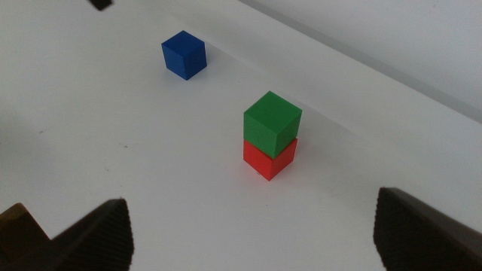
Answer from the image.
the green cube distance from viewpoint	385mm
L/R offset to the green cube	right by 31mm
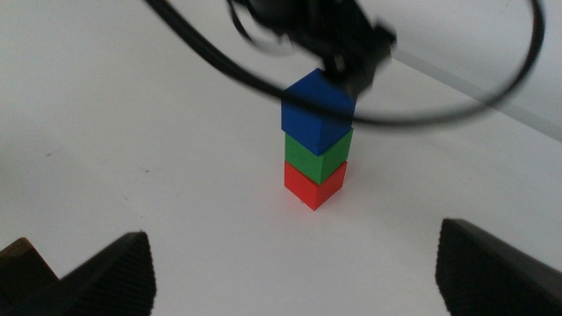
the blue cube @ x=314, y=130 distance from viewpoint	353mm
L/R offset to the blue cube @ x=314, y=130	right by 24mm
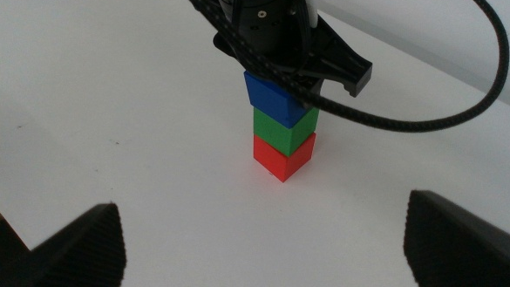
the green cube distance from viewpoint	391mm
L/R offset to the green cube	right by 30mm
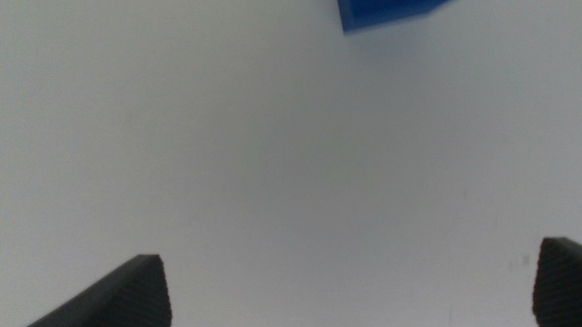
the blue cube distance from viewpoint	215mm
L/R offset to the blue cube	right by 17mm
